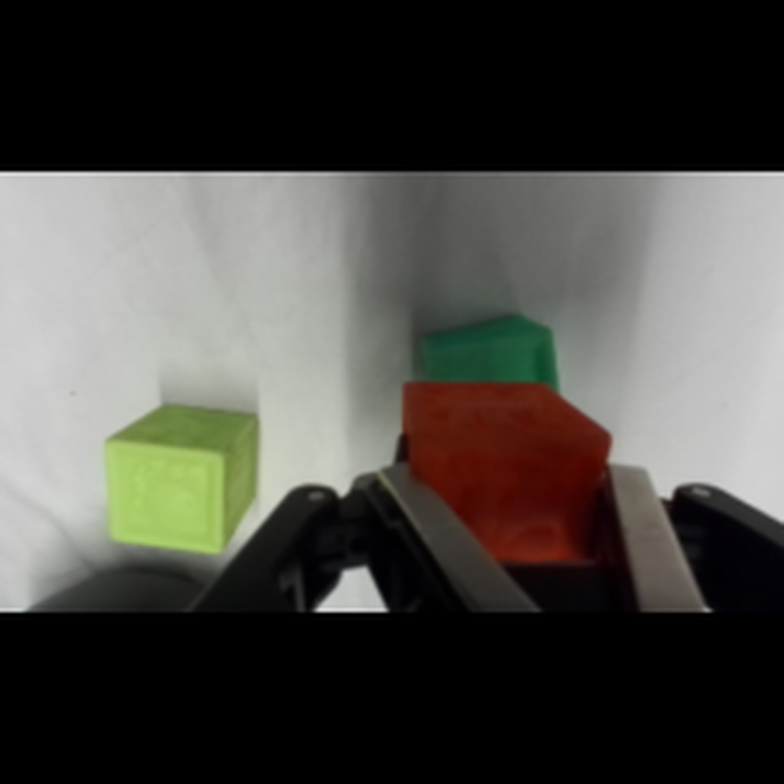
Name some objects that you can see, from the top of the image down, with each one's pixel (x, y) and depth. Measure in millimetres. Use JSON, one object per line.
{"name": "lime green block", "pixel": [516, 348], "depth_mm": 179}
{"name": "lime green block", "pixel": [176, 477], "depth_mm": 199}

